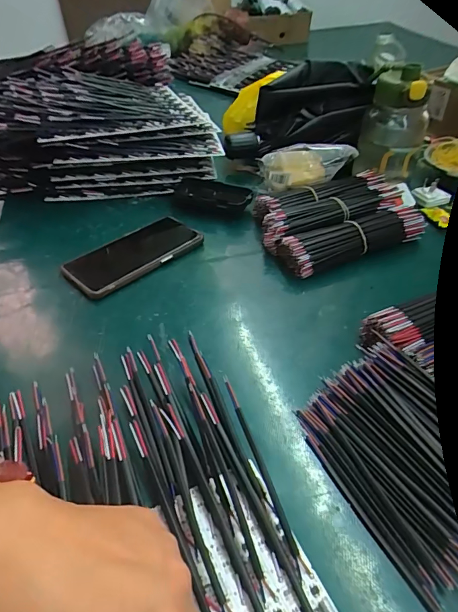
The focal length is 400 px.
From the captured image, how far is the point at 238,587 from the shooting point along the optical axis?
24.6cm

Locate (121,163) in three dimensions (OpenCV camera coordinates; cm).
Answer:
(-15.3, -20.4, 57.6)

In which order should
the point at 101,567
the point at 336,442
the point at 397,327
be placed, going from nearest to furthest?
the point at 101,567 → the point at 336,442 → the point at 397,327

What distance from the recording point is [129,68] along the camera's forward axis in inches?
27.30

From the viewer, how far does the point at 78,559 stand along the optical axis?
175 mm

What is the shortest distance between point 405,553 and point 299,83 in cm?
57.5

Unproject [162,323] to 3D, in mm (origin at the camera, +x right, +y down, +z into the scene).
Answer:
(-68, 17, 410)

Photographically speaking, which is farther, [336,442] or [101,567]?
[336,442]

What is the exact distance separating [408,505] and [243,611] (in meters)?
0.126

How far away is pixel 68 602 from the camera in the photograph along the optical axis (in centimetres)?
16.3

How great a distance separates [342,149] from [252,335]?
0.969 feet

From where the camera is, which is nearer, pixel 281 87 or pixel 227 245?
pixel 227 245

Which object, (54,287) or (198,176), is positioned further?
(198,176)

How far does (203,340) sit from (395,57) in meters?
0.495

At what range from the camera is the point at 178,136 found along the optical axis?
58.7cm

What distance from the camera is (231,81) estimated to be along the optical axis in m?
0.911

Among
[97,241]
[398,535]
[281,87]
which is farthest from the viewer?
[281,87]

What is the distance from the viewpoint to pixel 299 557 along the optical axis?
0.254 m

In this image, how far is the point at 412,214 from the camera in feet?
1.578

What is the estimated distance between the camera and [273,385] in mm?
364

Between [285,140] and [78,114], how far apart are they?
282mm

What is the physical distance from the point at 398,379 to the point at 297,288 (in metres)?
0.161

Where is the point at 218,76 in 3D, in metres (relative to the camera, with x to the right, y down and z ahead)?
(-0.024, -0.531, 0.934)
